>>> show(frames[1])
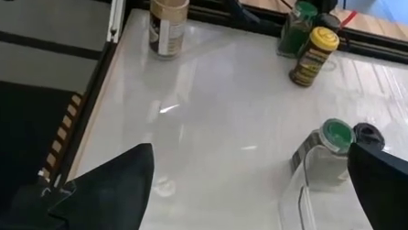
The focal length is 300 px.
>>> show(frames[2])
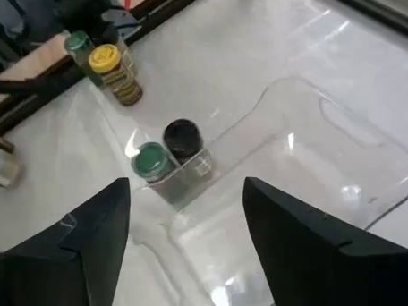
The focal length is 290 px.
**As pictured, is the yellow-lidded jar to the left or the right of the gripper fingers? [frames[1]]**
right

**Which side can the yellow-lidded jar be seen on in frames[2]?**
left

